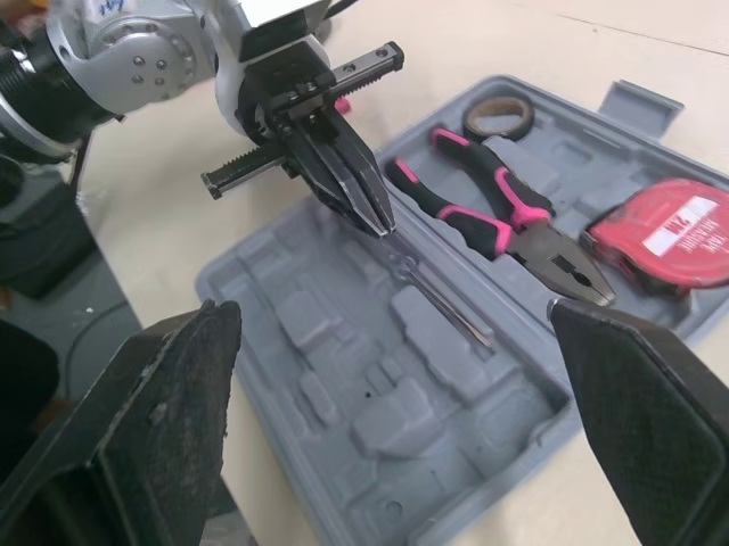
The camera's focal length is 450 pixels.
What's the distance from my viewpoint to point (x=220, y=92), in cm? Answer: 22.7 centimetres.
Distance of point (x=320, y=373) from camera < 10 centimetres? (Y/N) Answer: N.
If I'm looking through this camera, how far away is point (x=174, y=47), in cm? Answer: 24.9 centimetres.
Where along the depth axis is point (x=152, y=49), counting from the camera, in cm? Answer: 24.6 centimetres.
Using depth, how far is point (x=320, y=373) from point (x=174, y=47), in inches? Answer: 7.8 inches.
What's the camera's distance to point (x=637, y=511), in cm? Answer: 7.0 centimetres.
